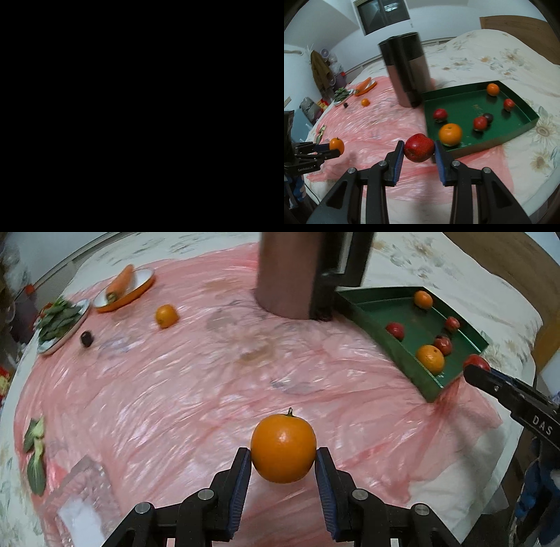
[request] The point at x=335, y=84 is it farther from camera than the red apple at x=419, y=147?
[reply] yes
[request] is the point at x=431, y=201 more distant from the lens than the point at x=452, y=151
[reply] no
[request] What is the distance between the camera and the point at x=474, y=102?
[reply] about 11.3 inches
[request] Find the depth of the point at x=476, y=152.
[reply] about 6.8 inches
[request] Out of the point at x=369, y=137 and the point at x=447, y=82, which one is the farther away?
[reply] the point at x=447, y=82
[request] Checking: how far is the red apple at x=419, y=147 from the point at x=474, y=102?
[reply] about 10.1 inches
